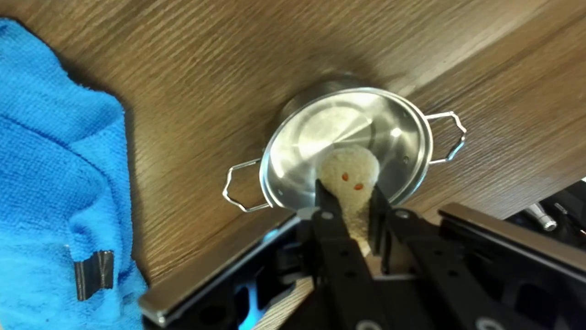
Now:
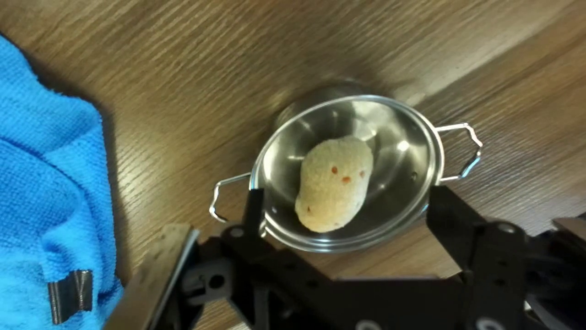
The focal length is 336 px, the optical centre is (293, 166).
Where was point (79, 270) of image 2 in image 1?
[102, 251]
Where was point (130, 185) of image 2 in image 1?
[147, 172]
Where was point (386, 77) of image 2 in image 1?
[381, 71]
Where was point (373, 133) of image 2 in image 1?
[369, 121]
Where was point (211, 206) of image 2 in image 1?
[224, 190]
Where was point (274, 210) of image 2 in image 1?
[280, 192]
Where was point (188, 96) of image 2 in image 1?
[202, 90]
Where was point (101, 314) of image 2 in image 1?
[120, 292]
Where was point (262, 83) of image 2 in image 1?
[269, 76]
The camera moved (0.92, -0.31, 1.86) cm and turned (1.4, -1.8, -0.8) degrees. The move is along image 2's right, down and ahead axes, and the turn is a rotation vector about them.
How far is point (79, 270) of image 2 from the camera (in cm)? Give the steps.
Same point in image 1: (102, 251)
Lens distortion: small
Corrected for the turn = (102, 251) rotated by (-1.4, 1.8, 0.8) degrees = (113, 256)
Shift in x = 113 − 79 = 34 px
Pixels from centre = 113 − 293 = -180 px
Depth = (focal length × move right − pixels from centre × move ahead) / shift = (336 × 0.92 − (-180) × 1.86) / 34 = (309.12 − (-334.8)) / 34 = 643.92 / 34 = 18.9 cm
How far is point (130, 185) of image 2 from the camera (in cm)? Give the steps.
Same point in image 1: (147, 172)
Lens distortion: small
Corrected for the turn = (147, 172) rotated by (-1.4, 1.8, 0.8) degrees = (159, 178)
Shift in x = 159 − 130 = 29 px
Pixels from centre = 159 − 293 = -134 px
Depth = (focal length × move right − pixels from centre × move ahead) / shift = (336 × 0.92 − (-134) × 1.86) / 29 = (309.12 − (-249.24)) / 29 = 558.36 / 29 = 19.3 cm
